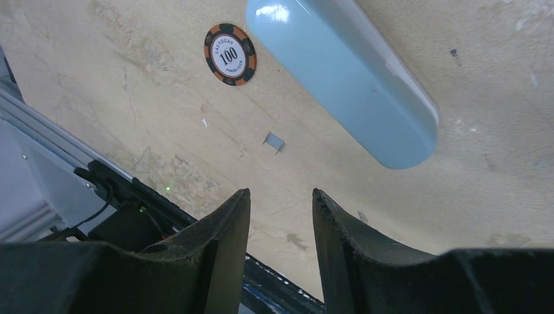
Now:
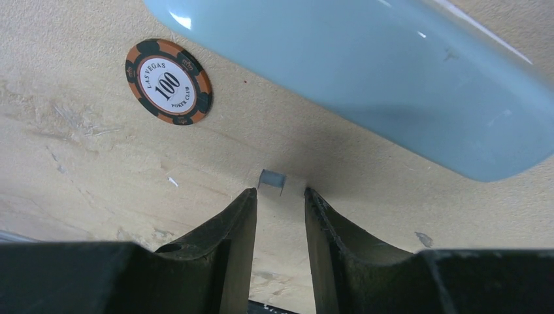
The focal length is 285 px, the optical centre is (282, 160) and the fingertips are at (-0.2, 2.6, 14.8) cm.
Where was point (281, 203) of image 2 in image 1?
[274, 161]
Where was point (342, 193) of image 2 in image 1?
[317, 167]
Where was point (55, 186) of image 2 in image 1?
[115, 98]
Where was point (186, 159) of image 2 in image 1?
[220, 109]
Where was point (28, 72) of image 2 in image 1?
[138, 15]
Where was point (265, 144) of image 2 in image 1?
[277, 115]
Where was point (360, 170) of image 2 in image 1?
[333, 153]
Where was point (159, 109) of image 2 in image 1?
[217, 69]
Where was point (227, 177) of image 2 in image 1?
[243, 131]
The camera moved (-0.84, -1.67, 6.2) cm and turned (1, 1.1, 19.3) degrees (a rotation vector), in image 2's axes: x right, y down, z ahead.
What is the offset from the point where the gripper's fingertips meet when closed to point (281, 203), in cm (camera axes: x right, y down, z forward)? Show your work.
In image 1: (274, 161)
Lens distortion: small
With the camera's turn undone = (274, 161) rotated by (-1, -1.1, -19.3) degrees = (270, 169)
Disparity in y = 169 − 203 = -34 px
Pixels from centre = 169 − 160 = 9 px
Depth = (focal length × move down − pixels from centre × move ahead) / disparity = (285 × (-1.67) − 9 × 6.2) / (-34) = (-475.95 − 55.8) / (-34) = -531.75 / (-34) = 15.6 cm
Right of the camera = (x − centre x) × depth / focal length = (281 − 282) × 15.6 / 285 = -0.1 cm
Down from the camera = (y − centre y) × depth / focal length = (203 − 160) × 15.6 / 285 = 2.4 cm
Offset = (right, down, depth) − fingertips = (-0.1, 2.4, 15.6) − (-0.2, 2.6, 14.8) = (0.1, -0.2, 0.8) cm
Between the fingers? maybe
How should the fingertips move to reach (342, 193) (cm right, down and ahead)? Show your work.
In image 1: (317, 167)
Lens distortion: small
With the camera's turn undone = (317, 167) rotated by (-1, -1.1, -19.3) degrees = (313, 161)
Disparity in y = 161 − 193 = -32 px
Pixels from centre = 161 − 160 = 1 px
Depth = (focal length × move down − pixels from centre × move ahead) / disparity = (285 × (-1.67) − 1 × 6.2) / (-32) = (-475.95 − 6.2) / (-32) = -482.15 / (-32) = 15.1 cm
Right of the camera = (x − centre x) × depth / focal length = (342 − 282) × 15.1 / 285 = 3.2 cm
Down from the camera = (y − centre y) × depth / focal length = (193 − 160) × 15.1 / 285 = 1.7 cm
Offset = (right, down, depth) − fingertips = (3.2, 1.7, 15.1) − (-0.2, 2.6, 14.8) = (3.4, -0.9, 0.3) cm
Between the fingers? maybe
